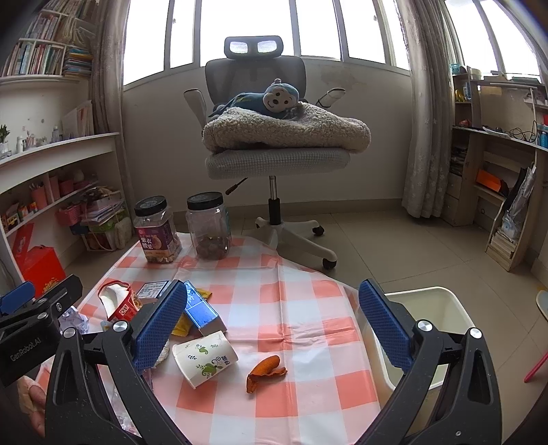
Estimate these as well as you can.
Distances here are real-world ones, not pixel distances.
[INFO] direct distance point (233, 390)–point (160, 313): 9.5 inches
[INFO] depth at point (245, 83): 36.2 inches
[INFO] point (123, 226) ↔ point (377, 195) distance: 71.1 inches
[INFO] point (329, 62) z distance from camera: 41.6 inches
